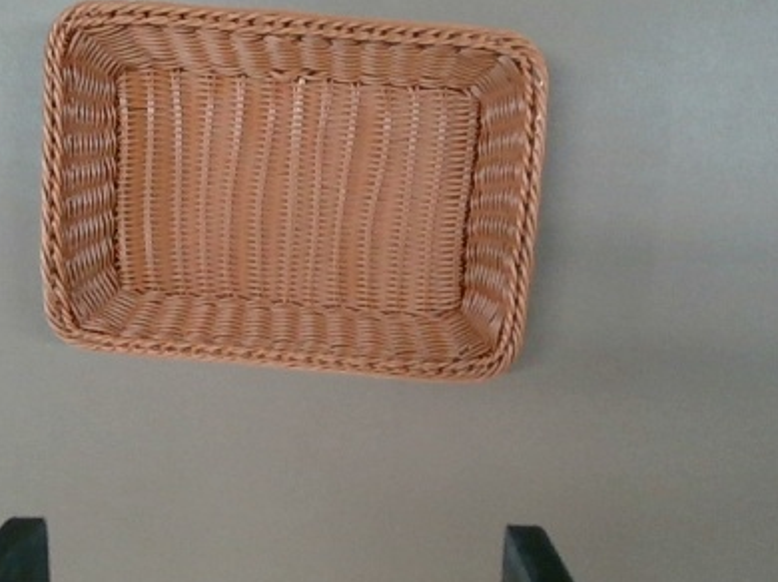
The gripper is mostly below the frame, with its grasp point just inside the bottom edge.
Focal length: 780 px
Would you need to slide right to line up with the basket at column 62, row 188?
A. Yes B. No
B
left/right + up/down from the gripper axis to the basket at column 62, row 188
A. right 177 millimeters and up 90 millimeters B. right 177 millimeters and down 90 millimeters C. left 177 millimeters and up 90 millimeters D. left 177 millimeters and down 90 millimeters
C
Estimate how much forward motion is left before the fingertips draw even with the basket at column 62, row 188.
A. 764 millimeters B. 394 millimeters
B
